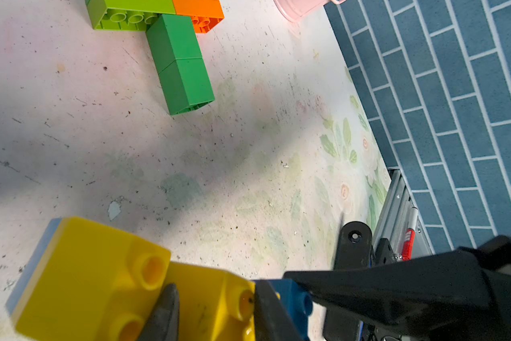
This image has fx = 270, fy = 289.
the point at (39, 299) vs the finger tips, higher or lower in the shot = lower
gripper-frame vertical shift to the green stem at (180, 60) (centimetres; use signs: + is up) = 3.4
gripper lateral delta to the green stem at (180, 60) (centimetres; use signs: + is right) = -3.1
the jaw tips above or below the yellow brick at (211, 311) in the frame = above
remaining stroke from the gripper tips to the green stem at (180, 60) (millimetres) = 174
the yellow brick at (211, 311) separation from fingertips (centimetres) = 1.4
